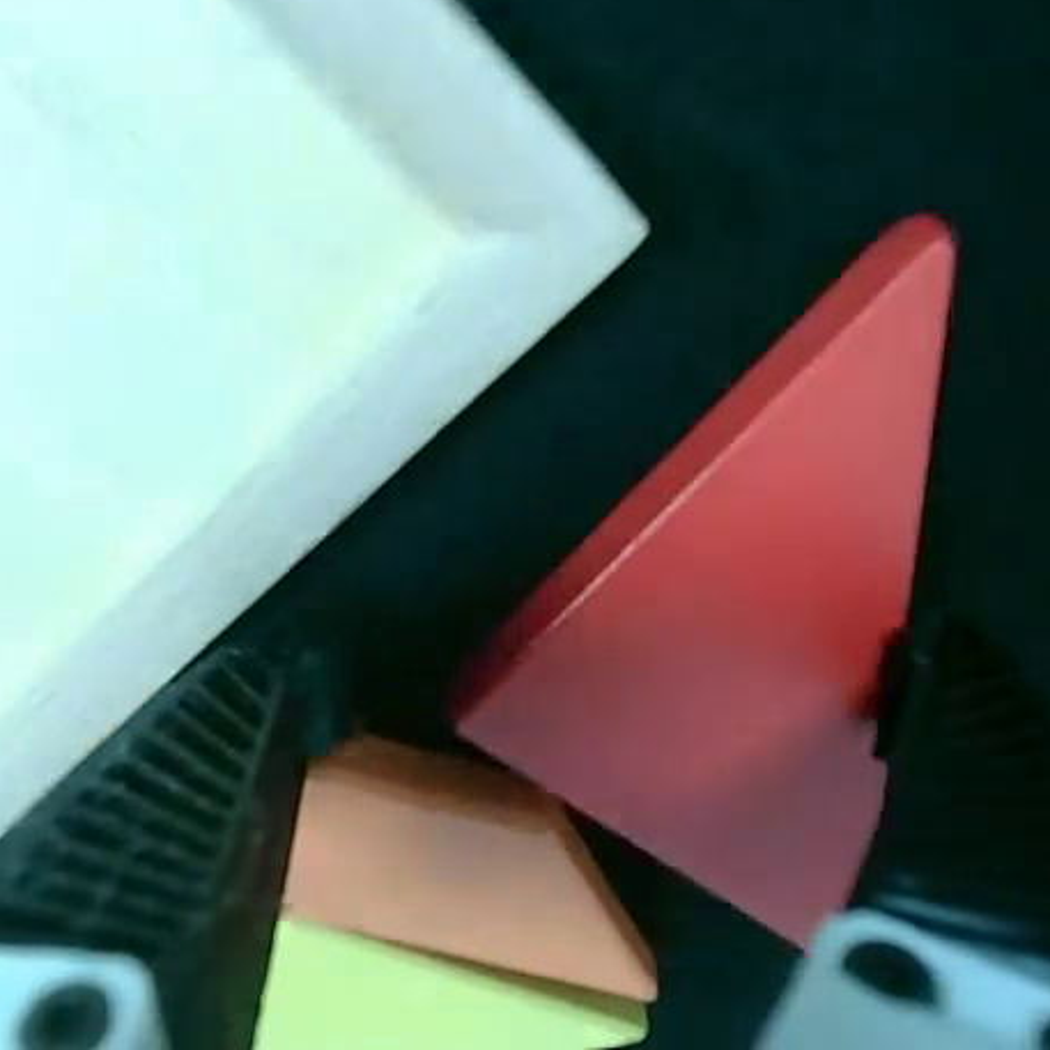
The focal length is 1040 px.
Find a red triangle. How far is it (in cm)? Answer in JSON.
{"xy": [738, 635], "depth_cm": 11.9}
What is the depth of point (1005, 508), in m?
0.11
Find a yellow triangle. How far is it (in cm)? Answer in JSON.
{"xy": [389, 993], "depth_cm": 13.7}
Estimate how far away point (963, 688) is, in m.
0.11
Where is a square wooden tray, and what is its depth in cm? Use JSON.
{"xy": [458, 336], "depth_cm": 10.2}
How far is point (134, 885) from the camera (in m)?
0.09
